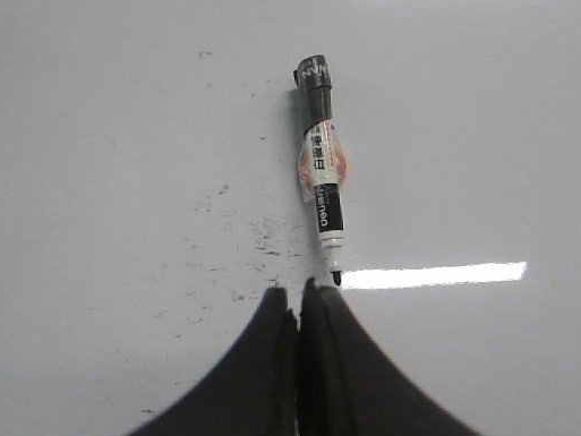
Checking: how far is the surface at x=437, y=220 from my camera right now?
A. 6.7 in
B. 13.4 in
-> B. 13.4 in
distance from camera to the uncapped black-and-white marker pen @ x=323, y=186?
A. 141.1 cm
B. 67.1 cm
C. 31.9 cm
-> C. 31.9 cm
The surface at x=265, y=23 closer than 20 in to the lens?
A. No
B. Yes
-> B. Yes
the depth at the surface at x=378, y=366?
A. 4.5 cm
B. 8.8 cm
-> B. 8.8 cm
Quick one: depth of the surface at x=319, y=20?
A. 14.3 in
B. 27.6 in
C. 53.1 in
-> A. 14.3 in
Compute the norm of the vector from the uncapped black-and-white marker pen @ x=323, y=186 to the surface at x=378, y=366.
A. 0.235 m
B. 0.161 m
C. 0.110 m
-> A. 0.235 m
